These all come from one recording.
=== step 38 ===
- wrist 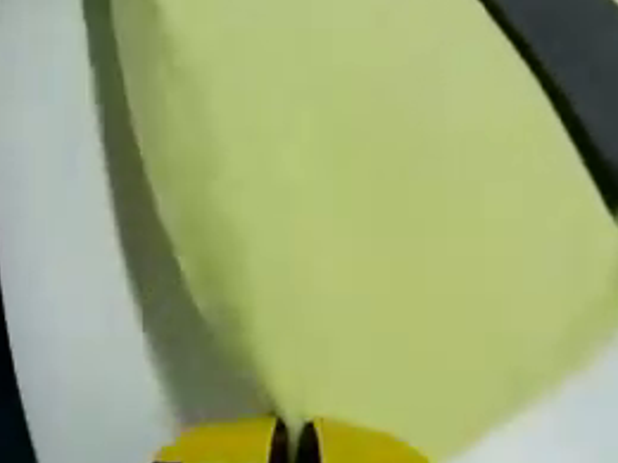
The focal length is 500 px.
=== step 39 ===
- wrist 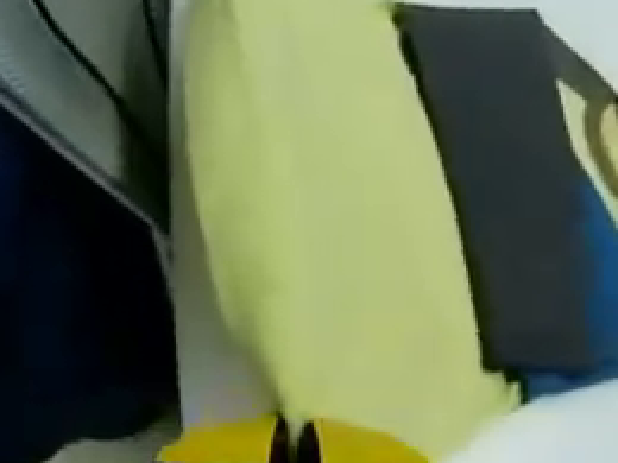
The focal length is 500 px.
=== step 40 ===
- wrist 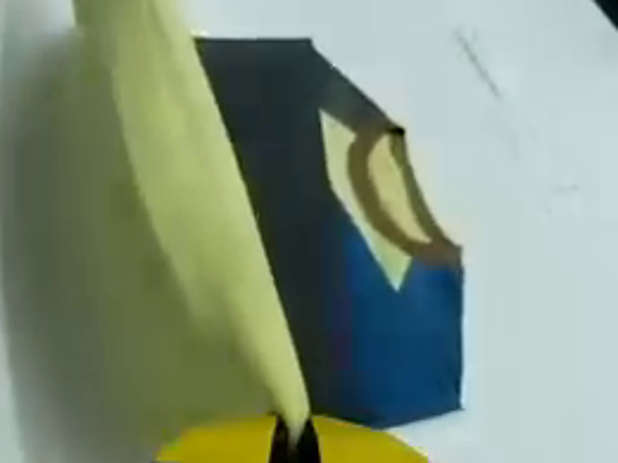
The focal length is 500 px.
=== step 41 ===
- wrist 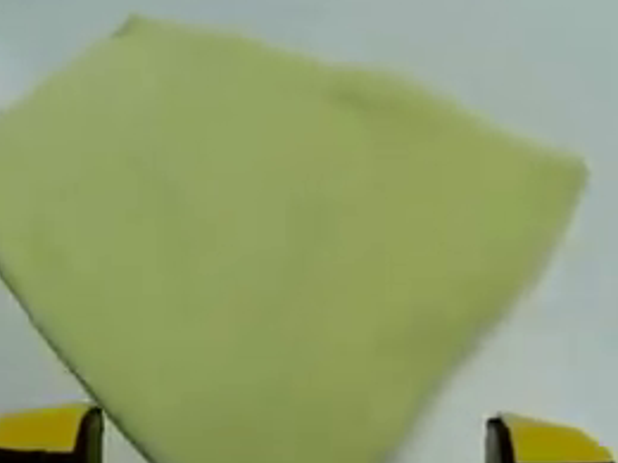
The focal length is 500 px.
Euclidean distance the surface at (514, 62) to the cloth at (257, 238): 18.8 cm
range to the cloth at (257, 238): 22.6 cm
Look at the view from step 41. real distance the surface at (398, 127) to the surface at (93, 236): 16.7 cm
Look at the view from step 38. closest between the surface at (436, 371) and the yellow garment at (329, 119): The surface at (436, 371)
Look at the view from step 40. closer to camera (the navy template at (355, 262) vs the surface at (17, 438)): The surface at (17, 438)
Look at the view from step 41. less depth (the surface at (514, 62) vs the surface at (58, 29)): The surface at (514, 62)
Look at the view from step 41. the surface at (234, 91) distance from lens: 29.6 cm
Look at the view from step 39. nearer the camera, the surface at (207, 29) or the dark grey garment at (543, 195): The surface at (207, 29)
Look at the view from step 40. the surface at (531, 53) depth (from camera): 63.4 cm
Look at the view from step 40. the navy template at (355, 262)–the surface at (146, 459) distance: 18.7 cm
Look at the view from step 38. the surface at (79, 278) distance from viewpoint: 17.1 cm
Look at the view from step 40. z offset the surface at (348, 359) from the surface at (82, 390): 6.7 cm
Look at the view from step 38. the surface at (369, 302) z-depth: 18.0 cm
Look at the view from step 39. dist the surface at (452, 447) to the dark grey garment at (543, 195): 18.3 cm
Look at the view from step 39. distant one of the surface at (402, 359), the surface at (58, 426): The surface at (58, 426)
